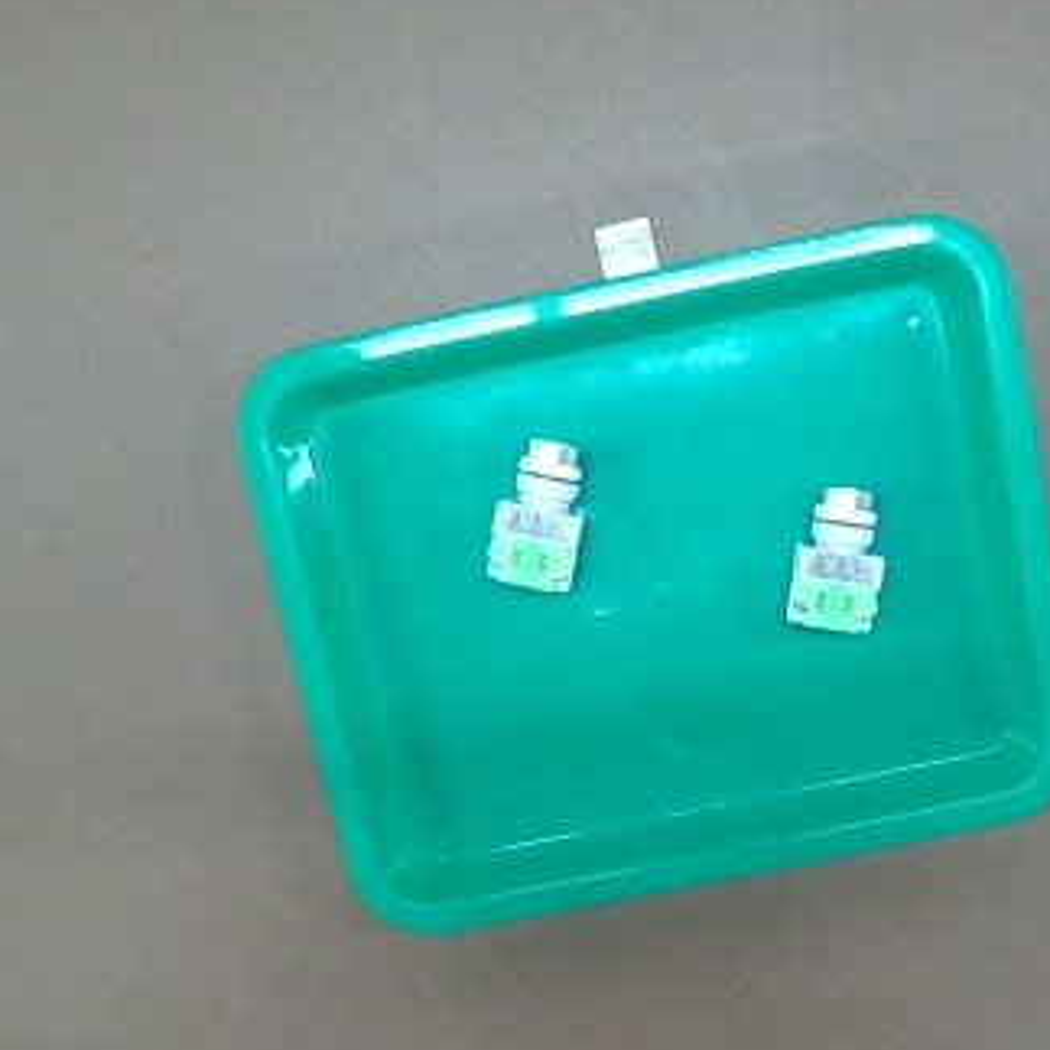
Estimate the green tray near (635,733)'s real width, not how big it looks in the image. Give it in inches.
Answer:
13.0
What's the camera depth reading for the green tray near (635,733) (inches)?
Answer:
22.9
